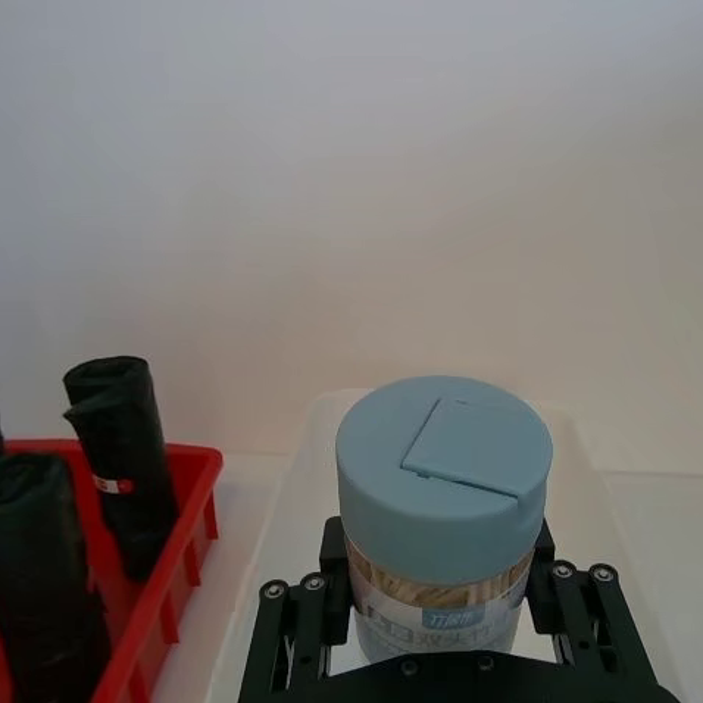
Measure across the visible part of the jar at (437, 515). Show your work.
Actual size ≈ 4.1 cm
Edge pixels: (342, 523), (543, 507)
Size in the image = √((543 - 342)² + (523 - 507)²) = 202 px
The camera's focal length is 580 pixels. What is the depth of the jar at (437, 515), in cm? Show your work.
Distance from the camera = focal length × actual size / size in the image = 580 × 4.1 / 202 = 11.8 cm
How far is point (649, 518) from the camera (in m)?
0.508
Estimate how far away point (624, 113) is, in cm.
42.5
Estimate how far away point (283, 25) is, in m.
0.400
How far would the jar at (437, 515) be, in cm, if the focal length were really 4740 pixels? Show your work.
Distance from the camera = focal length × actual size / size in the image = 4740 × 4.1 / 202 = 96.2 cm
